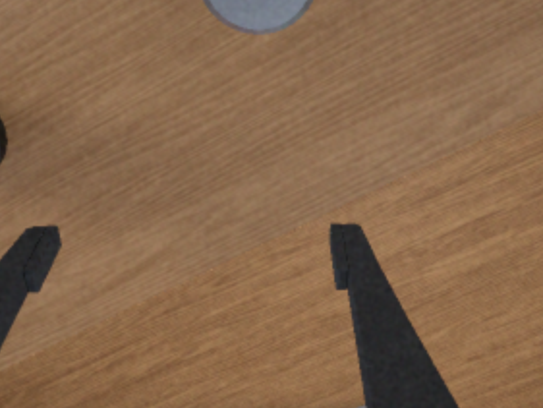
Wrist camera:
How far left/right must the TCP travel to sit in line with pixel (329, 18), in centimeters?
6.1 to the right

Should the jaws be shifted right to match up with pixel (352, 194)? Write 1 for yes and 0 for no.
1

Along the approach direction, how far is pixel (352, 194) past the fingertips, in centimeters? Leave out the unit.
34.4

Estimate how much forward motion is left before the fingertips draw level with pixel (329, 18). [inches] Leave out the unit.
13.5

